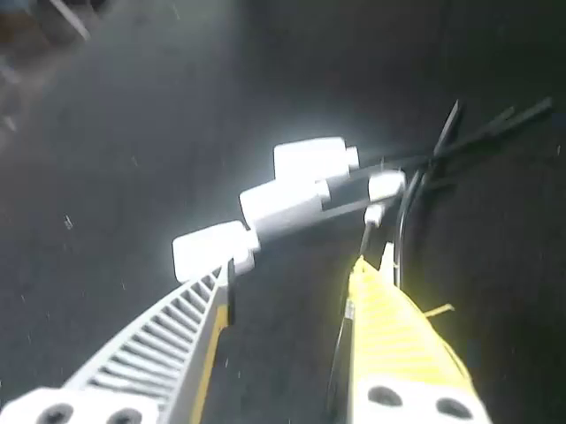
depth to the spot at x=408, y=177 (millimetres)	244
the spot at x=353, y=229 distance from viewpoint (millimetres)	245
farther from viewpoint the spot at x=375, y=368 vs the spot at x=350, y=23	spot at x=350, y=23
estimated depth of the spot at x=536, y=174 (millimetres)	231
